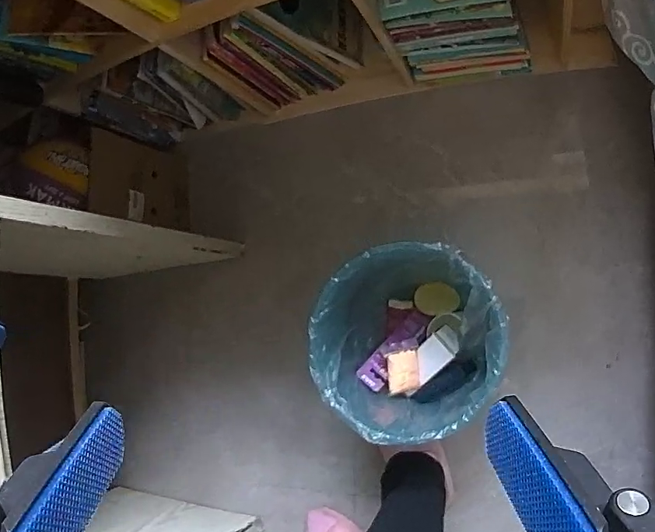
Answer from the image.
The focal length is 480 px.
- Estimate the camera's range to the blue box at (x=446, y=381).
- 690 millimeters
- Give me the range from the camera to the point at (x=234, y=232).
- 987 millimeters
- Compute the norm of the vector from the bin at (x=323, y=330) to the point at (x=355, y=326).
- 82 millimeters
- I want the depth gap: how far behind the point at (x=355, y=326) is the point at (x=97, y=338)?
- 420 millimeters
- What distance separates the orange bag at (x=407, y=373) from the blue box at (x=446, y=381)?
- 62 millimeters
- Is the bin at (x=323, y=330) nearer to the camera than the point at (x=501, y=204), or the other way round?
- The bin at (x=323, y=330)
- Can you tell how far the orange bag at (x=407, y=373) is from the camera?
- 693 millimeters
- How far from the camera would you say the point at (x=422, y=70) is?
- 796 millimeters
